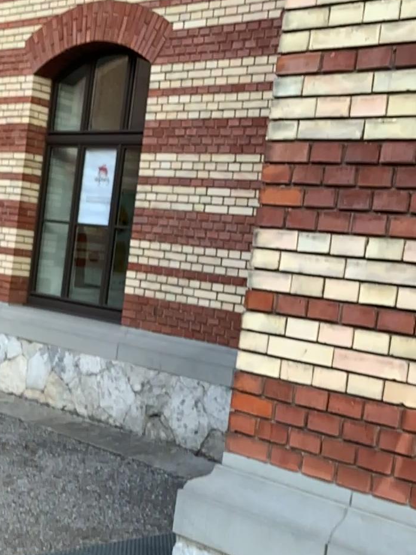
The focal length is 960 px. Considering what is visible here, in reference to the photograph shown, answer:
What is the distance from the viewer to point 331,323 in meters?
3.03

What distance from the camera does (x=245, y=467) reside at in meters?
3.18

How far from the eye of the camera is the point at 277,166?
3.23m

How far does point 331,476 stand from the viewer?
2.99 metres

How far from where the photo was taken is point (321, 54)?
313 cm

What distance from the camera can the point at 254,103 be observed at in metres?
3.34

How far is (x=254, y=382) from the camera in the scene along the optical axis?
126 inches

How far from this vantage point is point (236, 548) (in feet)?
10.1
